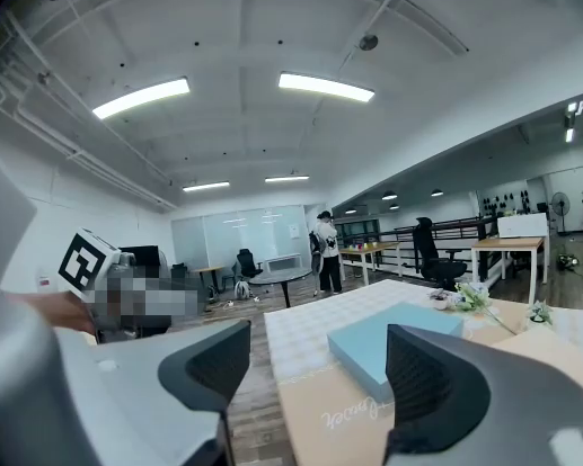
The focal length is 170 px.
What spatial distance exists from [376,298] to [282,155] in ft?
15.81

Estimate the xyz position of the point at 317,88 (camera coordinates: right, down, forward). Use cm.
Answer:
(24.9, -169.5, 164.4)

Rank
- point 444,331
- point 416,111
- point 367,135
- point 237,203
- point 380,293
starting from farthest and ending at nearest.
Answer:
point 237,203 > point 367,135 > point 416,111 > point 380,293 > point 444,331

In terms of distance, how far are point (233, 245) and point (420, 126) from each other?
5.48m

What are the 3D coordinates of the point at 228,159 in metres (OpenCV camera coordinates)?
(-1.772, -2.035, 4.486)

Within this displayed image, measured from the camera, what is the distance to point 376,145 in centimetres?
328.8

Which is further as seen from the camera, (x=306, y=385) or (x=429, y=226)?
(x=429, y=226)

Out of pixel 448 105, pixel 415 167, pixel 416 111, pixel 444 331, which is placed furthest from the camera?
pixel 415 167

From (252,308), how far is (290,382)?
9.526 ft

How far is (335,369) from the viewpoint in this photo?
33.9 centimetres

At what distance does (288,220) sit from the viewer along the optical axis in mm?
5720

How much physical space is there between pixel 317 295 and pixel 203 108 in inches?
160.55

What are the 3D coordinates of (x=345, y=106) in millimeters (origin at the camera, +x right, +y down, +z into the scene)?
(1026, -2621, 2937)

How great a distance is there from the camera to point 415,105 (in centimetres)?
205.1

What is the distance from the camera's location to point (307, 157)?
5051 millimetres

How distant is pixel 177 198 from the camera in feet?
16.34

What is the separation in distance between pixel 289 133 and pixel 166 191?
158.80 inches

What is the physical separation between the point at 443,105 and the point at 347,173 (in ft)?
10.25

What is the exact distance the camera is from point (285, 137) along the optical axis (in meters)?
4.02

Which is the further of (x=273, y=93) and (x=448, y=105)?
(x=273, y=93)

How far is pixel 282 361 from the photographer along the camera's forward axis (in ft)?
1.37

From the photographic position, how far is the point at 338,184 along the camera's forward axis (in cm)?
530.4

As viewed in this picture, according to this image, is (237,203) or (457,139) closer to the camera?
(457,139)
